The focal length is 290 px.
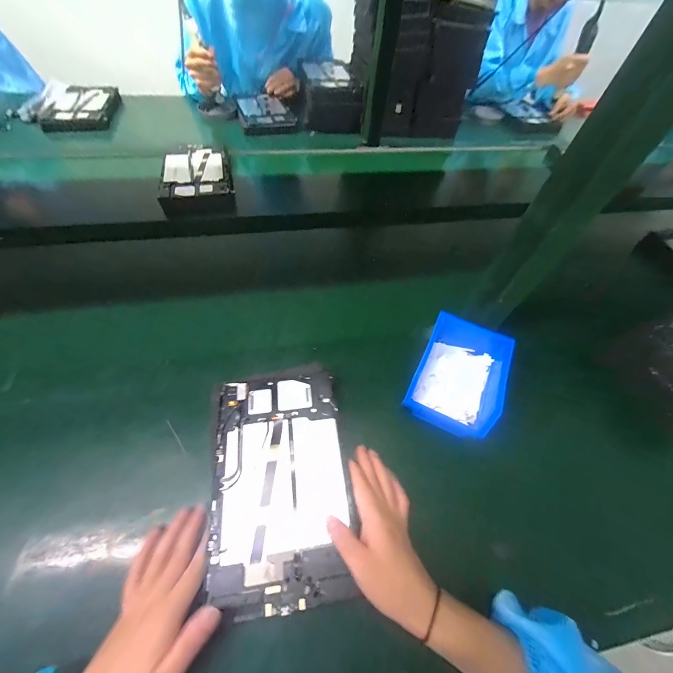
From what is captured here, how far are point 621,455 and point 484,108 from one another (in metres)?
1.16

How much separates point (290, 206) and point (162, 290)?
749 millimetres

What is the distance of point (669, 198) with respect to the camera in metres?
0.96

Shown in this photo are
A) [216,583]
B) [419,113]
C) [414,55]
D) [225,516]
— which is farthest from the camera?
[419,113]

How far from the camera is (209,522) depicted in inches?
12.32

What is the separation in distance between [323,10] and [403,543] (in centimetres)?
135.6

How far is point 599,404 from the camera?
0.45 m

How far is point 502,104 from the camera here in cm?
103.8

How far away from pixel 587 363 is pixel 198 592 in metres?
0.60

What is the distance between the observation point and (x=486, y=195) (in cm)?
114.0

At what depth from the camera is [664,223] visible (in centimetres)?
97.8

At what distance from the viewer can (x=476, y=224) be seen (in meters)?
0.71

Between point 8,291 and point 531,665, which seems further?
point 8,291

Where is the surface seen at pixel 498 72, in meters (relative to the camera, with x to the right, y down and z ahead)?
(0.563, -0.919, 1.021)

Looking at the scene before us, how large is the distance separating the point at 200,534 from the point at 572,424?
54.5 cm

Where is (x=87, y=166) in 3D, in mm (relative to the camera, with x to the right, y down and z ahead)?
(-704, -480, 828)

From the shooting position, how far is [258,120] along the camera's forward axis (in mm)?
845

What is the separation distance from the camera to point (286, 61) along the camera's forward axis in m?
0.99

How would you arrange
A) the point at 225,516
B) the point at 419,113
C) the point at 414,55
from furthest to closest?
1. the point at 419,113
2. the point at 414,55
3. the point at 225,516

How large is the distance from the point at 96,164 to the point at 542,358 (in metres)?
1.22

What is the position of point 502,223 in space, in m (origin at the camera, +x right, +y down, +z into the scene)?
(0.381, -0.261, 0.674)

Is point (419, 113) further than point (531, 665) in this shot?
Yes
